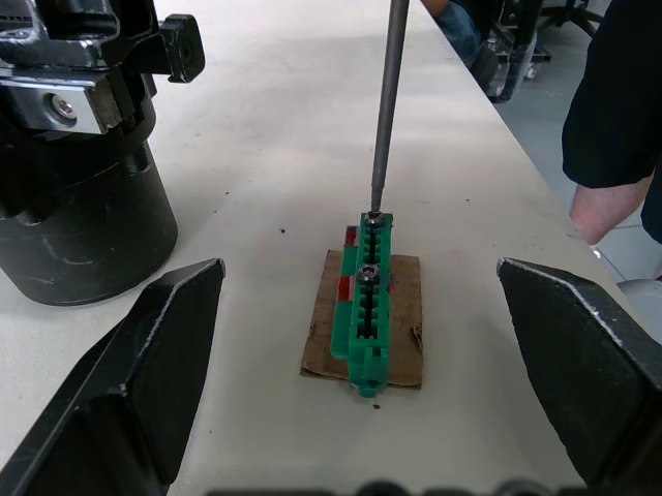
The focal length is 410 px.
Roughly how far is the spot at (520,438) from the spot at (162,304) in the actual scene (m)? Approximately 0.074 m.
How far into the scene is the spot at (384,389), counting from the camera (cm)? Approximately 9.1 cm.
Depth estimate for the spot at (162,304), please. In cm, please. Approximately 6.9 cm.
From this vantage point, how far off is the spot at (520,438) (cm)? Approximately 8.2 cm.
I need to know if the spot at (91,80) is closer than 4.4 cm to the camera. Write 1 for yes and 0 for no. 0
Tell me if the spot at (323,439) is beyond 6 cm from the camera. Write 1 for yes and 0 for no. 1
